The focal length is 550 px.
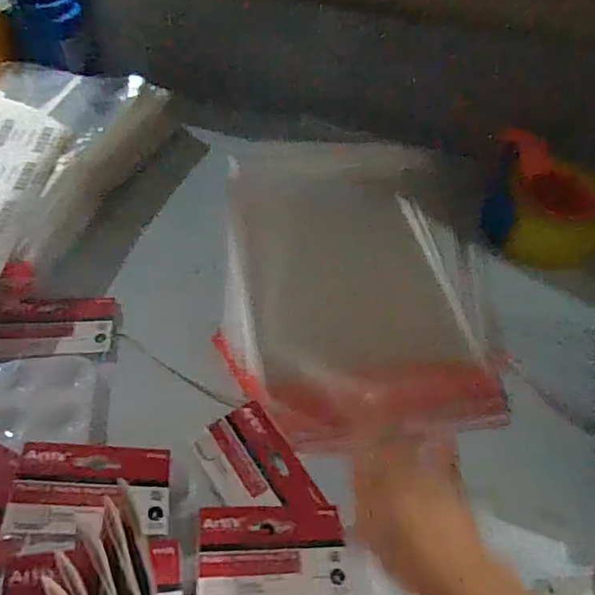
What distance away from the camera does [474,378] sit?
48.2 centimetres

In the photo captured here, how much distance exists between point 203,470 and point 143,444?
0.050m

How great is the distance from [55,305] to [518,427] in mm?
420

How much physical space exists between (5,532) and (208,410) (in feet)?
0.532

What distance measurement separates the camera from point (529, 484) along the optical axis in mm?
432

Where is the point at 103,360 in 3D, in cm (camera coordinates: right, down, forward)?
(-16.9, 5.5, 47.3)

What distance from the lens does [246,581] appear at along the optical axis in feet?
1.173

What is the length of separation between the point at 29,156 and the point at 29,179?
0.113 feet

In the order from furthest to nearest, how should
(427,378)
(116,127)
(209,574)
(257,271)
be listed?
(116,127), (257,271), (427,378), (209,574)

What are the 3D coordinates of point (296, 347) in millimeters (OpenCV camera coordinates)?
(-1, 45, 493)

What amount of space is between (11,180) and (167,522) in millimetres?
370

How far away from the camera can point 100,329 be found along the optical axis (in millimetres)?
498

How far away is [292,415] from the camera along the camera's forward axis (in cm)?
44.8

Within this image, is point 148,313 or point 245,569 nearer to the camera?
point 245,569

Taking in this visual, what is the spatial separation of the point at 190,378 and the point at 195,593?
0.568 ft

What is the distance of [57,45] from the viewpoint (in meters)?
0.693

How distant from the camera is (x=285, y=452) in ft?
1.411

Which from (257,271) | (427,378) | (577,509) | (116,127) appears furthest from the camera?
(116,127)

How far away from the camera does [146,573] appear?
1.107 ft

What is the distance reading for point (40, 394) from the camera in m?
0.443

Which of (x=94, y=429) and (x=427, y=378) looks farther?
(x=427, y=378)

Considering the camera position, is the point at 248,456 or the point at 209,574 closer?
the point at 209,574

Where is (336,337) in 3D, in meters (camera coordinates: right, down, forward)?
(0.037, 0.037, 0.508)
